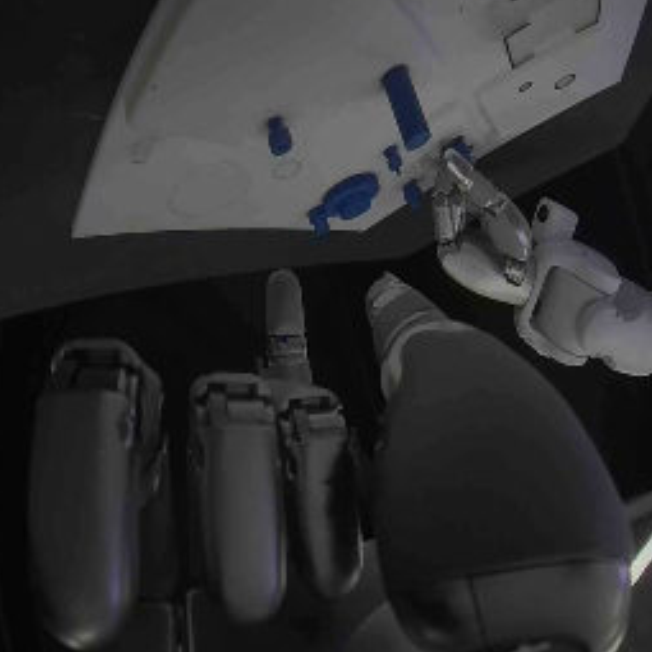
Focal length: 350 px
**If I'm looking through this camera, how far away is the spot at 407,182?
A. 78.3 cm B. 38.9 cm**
B

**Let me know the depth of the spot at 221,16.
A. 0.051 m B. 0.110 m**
B

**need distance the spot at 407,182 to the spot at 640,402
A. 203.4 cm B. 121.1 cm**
B

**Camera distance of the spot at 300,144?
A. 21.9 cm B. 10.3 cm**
A

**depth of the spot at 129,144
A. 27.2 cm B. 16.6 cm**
B

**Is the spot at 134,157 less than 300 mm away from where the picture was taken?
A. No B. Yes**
B

